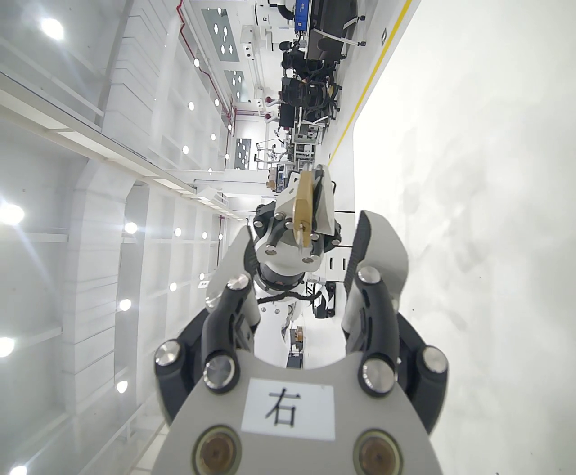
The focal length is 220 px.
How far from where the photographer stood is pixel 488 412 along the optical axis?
0.169 meters

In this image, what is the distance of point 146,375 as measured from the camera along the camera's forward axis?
14.418 feet

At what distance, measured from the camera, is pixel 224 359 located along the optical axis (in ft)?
0.216

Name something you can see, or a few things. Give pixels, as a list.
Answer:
- small silvery key (299,241)

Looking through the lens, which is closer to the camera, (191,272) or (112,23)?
(112,23)

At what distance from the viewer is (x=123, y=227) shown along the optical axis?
4134 mm

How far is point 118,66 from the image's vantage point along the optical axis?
382.3 cm

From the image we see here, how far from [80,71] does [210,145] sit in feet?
12.222

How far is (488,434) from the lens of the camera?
0.162m

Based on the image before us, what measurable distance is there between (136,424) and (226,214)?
19.175 feet

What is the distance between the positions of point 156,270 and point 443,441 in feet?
19.081

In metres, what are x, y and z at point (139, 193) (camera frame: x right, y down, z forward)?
(-3.264, -0.732, 4.531)

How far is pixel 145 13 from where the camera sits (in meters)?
4.154

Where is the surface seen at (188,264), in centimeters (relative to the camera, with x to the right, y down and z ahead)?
(-295.8, 109.4, 621.2)

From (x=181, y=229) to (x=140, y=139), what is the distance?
2460mm

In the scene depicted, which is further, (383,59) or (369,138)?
(383,59)

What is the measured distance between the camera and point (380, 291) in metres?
0.085

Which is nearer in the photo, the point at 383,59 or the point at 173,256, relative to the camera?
the point at 383,59
